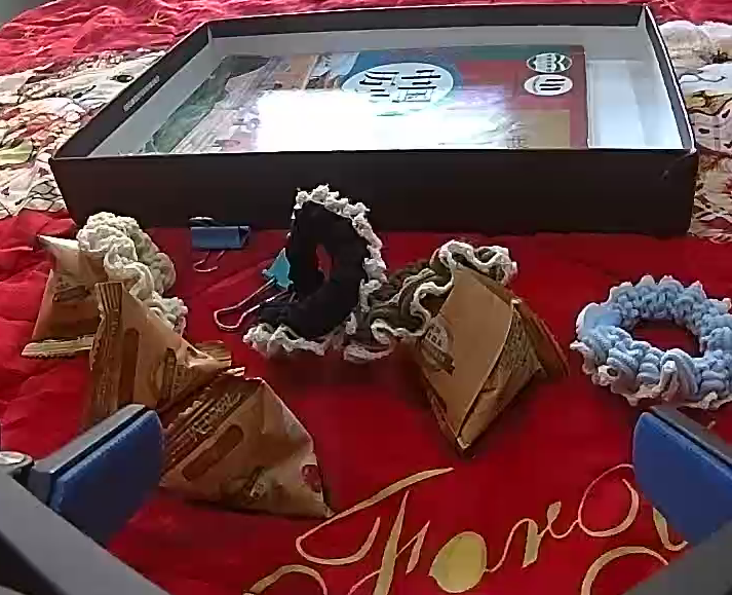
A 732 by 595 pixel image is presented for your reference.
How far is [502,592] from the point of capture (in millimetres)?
199

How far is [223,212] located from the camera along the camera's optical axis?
372 millimetres

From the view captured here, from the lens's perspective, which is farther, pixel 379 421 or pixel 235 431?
pixel 379 421

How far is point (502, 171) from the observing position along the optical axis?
325 mm

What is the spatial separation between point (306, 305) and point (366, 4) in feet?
1.456

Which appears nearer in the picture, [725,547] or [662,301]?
[725,547]

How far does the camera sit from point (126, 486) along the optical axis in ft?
0.369

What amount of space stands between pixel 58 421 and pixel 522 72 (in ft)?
1.140

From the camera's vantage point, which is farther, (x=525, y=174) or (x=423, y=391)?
(x=525, y=174)

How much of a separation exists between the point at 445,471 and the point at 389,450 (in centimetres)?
2.1

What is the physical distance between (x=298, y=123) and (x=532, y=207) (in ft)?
0.585

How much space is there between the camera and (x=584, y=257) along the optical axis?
322 mm

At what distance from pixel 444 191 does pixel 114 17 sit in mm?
540

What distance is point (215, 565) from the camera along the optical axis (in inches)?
8.76

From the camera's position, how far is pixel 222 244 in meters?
0.365

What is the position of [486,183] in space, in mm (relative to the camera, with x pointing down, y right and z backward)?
(-50, 53, -330)

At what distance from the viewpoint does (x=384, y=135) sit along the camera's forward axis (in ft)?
1.399

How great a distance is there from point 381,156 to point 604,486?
0.176 meters

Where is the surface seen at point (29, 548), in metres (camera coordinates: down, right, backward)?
(0.026, -0.034, -0.070)

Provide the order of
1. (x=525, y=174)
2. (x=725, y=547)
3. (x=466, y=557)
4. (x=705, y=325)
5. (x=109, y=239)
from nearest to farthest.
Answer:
(x=725, y=547) < (x=466, y=557) < (x=705, y=325) < (x=109, y=239) < (x=525, y=174)

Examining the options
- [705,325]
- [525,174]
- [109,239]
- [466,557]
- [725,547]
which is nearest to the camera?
[725,547]

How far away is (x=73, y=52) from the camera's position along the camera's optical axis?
0.664m

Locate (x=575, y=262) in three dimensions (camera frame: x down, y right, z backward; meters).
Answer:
(-0.014, 0.090, -0.320)
